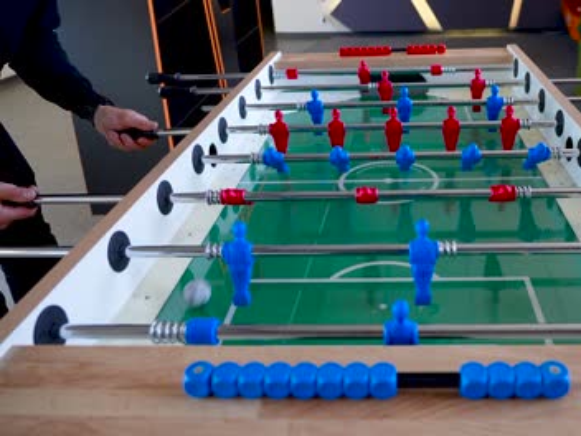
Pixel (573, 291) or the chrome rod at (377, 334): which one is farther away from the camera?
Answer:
Pixel (573, 291), I'd say.
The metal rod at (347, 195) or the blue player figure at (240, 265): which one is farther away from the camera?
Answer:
The metal rod, I'd say.
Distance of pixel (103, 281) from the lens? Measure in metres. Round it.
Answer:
It's roughly 1.19 metres from the lens.
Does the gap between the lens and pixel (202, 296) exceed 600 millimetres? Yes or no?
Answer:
yes
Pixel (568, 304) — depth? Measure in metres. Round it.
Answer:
Looks like 1.29 metres.
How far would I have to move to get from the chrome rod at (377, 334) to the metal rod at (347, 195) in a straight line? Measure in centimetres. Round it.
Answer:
I get 37 centimetres.
